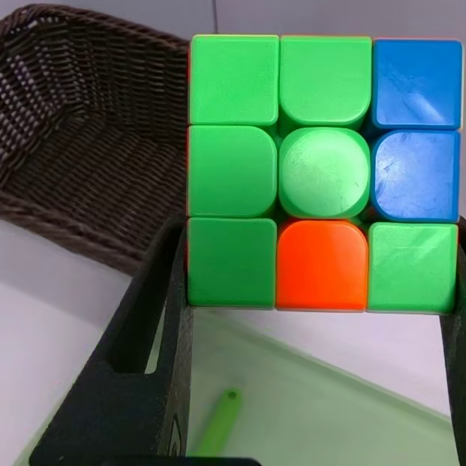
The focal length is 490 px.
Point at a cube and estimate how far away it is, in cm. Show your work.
Location: (412, 272)
Edge pixels: (411, 312), (413, 223)
Size in pixels = √((413 − 411)² + (312 − 223)²) = 89 px
Actual size ≈ 2.0 cm
Distance from the camera = focal length × actual size ÷ size in pixels = 490 × 2.0 ÷ 89 = 11.0 cm
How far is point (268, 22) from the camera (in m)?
0.352
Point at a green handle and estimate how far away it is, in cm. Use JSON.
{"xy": [225, 411], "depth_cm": 31.7}
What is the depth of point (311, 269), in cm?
10.9
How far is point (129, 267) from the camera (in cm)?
28.4
